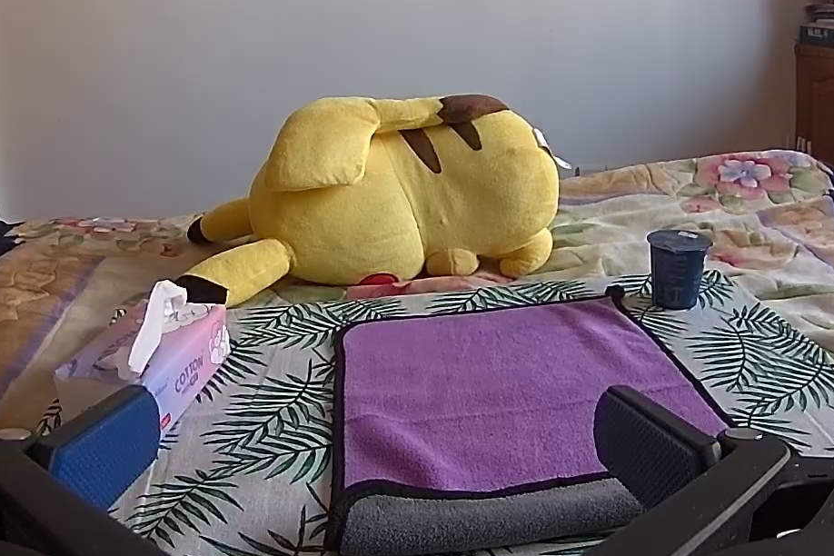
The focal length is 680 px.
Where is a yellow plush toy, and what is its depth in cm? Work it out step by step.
Position in the image: (367, 185)
Opposite edges: (357, 98), (375, 274)
Size in the image = √((375 − 357)² + (274 − 98)²) = 177 px
Real size ≈ 21.3 cm
Depth = focal length × real size ÷ size in the image = 680 × 21.3 ÷ 177 = 81.8 cm
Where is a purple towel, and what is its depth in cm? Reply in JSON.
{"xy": [463, 411], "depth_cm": 48.8}
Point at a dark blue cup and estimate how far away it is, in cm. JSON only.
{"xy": [675, 251], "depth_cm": 61.2}
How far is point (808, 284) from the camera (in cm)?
67.9
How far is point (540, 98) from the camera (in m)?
1.796
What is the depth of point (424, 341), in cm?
60.3
